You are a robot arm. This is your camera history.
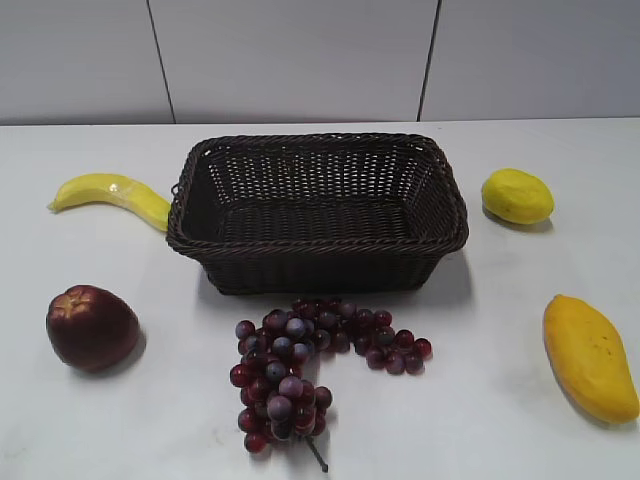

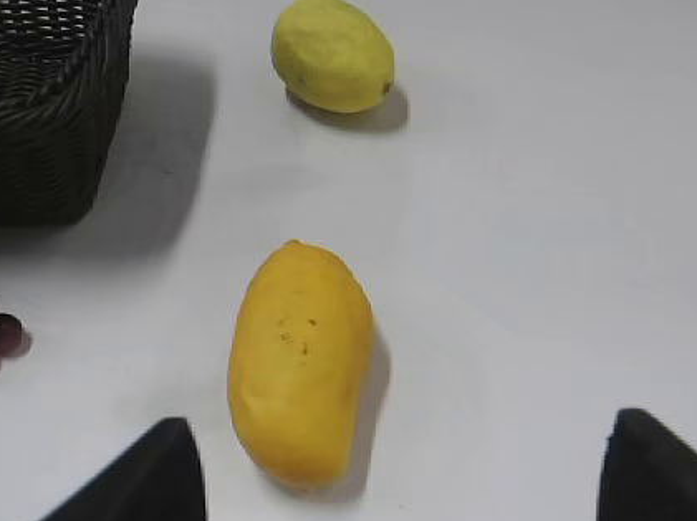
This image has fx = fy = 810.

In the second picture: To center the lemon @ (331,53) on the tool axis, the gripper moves 3.6 cm to the left and 1.6 cm up.
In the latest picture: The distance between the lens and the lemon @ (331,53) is 46.5 cm.
